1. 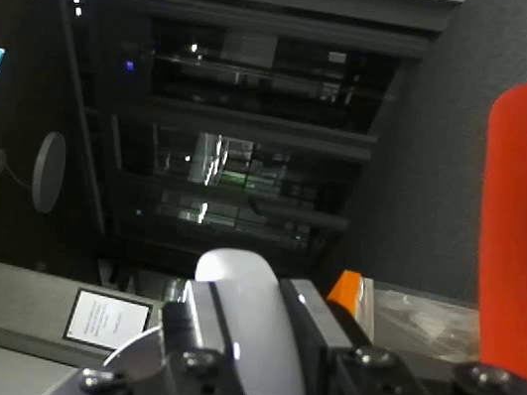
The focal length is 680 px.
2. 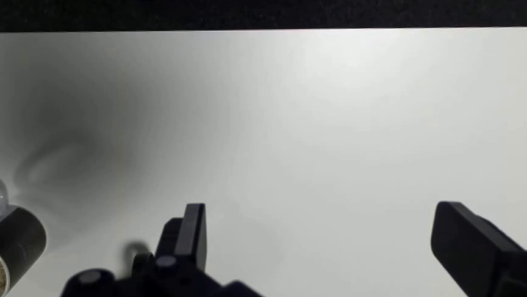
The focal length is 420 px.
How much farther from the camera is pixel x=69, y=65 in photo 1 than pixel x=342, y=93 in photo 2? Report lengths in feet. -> 15.4
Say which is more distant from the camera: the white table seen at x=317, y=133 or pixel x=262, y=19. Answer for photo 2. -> pixel x=262, y=19
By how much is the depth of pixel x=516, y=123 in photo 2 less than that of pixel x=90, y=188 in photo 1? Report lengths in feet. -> 18.9
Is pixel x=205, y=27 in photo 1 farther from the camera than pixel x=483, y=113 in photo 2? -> Yes.
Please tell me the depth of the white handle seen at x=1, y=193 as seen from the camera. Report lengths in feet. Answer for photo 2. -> 1.7
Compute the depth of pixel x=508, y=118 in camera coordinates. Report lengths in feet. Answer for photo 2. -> 1.8
